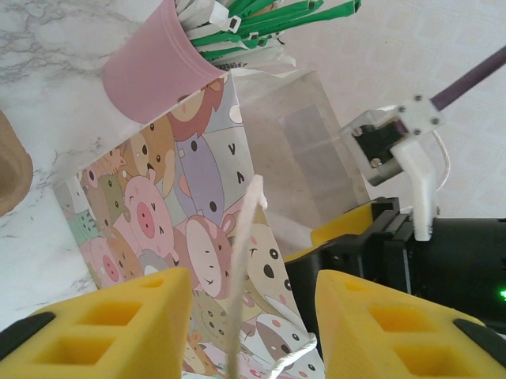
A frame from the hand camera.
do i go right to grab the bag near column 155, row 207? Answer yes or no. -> No
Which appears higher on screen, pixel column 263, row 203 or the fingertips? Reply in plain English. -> Pixel column 263, row 203 is higher in the photo.
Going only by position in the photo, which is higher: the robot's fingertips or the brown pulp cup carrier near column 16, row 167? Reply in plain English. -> The brown pulp cup carrier near column 16, row 167 is higher in the photo.
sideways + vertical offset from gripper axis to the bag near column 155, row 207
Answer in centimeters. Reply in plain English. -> The in-plane displacement from the gripper axis to the bag near column 155, row 207 amounts to 7.0 cm left and 4.5 cm down.
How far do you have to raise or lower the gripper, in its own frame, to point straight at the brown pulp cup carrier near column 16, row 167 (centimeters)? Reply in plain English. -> The up/down offset of the brown pulp cup carrier near column 16, row 167 from the tool axis, in the tool frame, is 3.3 cm down.
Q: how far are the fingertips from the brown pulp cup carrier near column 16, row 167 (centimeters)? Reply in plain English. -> The gap between the jaw tips and the brown pulp cup carrier near column 16, row 167 is about 24.4 cm.
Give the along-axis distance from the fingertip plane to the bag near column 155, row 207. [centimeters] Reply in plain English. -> For the fingertips to be even with the bag near column 155, row 207, the arm must advance 11.1 cm.
